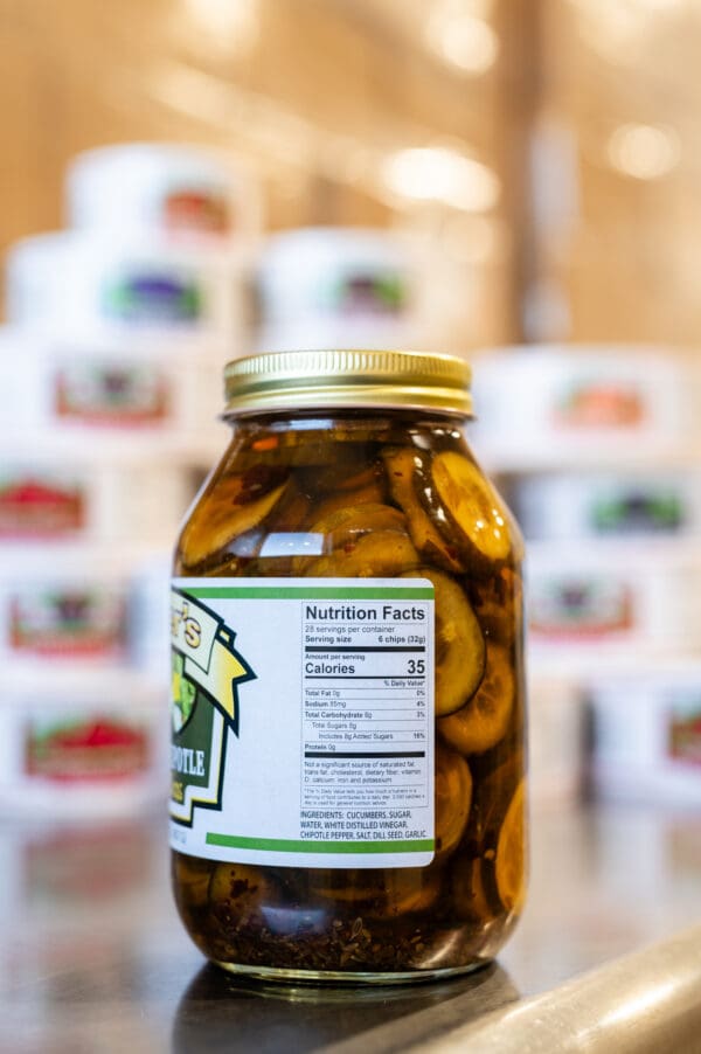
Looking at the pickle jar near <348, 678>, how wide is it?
9.6cm
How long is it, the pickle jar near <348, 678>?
17.4cm
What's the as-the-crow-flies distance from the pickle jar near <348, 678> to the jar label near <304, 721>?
1.7cm
